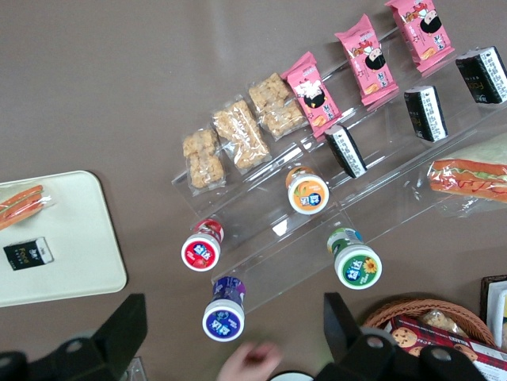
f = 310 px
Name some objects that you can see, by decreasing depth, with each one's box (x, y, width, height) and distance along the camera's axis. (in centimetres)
- white tray: [0, 171, 127, 136]; 62.2 cm
- clear plastic stepped rack: [173, 29, 334, 283]; 61.6 cm
- brown wicker basket: [364, 299, 133, 49]; 59.4 cm
- red cookie box: [384, 316, 123, 65]; 56.5 cm
- pink snack packet: [280, 52, 61, 85]; 47.7 cm
- pink snack packet: [335, 14, 63, 92]; 47.6 cm
- pink snack packet: [385, 0, 70, 72]; 45.3 cm
- small bottle white lid: [181, 233, 40, 39]; 44.2 cm
- small bottle white lid: [288, 174, 42, 41]; 41.1 cm
- small bottle white lid: [202, 299, 43, 43]; 39.7 cm
- small bottle white lid: [334, 244, 49, 46]; 37.5 cm
- wrapped sandwich: [428, 133, 79, 69]; 35.7 cm

